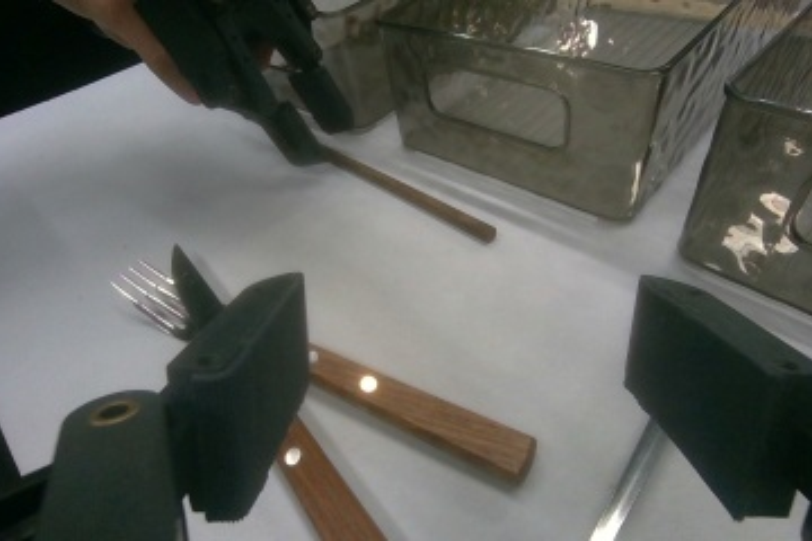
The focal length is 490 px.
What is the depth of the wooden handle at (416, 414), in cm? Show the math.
True span ≈ 1.4 cm
Opposite edges: (410, 430), (426, 393)
Span in pixels = √((426 - 410)² + (430 - 393)²) = 40 px
Distance from the camera = focal length × true span / span in pixels = 490 × 1.4 / 40 = 17.1 cm
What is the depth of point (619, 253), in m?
0.223
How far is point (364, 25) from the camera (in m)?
0.289
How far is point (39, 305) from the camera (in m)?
0.251
